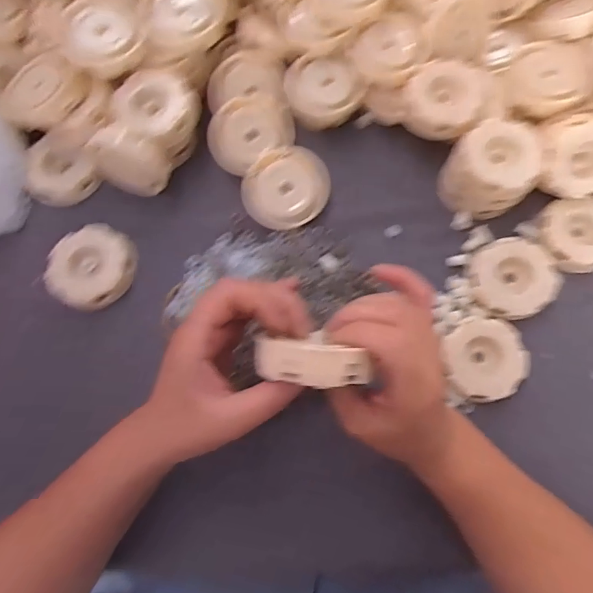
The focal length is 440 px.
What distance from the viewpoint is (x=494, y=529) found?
0.949 feet

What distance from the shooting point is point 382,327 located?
22.8cm

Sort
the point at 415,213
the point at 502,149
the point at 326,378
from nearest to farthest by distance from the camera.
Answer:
the point at 326,378, the point at 502,149, the point at 415,213

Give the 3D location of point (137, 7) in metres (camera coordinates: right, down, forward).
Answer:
(-0.136, -0.248, 0.363)

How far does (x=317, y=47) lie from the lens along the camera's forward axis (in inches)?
15.08

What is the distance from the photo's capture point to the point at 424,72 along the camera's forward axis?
36.4cm

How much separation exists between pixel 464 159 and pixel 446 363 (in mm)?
166

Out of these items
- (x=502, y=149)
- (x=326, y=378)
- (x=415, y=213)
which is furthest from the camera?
(x=415, y=213)

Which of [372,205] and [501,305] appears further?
[372,205]

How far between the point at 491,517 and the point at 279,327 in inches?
7.25

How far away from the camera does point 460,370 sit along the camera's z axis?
1.142ft

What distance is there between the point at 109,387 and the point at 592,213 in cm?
52.4

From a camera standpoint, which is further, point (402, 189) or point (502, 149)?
point (402, 189)

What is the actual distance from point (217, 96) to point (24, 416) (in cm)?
36.3

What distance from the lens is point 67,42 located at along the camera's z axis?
357mm

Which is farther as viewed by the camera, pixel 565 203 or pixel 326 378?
pixel 565 203

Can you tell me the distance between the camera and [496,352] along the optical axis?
0.35m

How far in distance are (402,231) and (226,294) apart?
0.692 feet

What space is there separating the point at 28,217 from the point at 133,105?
14.9 cm

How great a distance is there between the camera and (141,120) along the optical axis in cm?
37.3

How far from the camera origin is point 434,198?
1.307 ft

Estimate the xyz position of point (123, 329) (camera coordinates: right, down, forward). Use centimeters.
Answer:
(-19.7, 3.5, 51.5)

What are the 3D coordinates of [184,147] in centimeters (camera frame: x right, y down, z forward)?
(-10.2, -13.7, 39.6)
